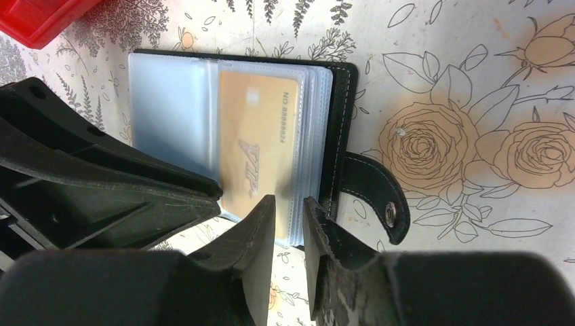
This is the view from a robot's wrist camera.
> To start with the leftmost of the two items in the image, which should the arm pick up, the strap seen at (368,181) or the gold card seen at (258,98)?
The gold card
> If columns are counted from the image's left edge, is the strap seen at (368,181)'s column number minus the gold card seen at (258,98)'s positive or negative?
Positive
